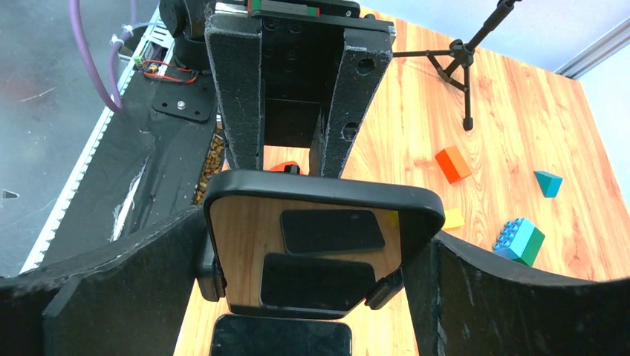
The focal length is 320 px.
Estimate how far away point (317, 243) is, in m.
0.107
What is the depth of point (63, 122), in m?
0.358
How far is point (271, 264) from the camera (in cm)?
12.2
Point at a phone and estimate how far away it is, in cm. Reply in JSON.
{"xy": [337, 230], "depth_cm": 9.9}
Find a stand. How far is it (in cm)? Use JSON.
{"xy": [460, 51], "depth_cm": 51.7}
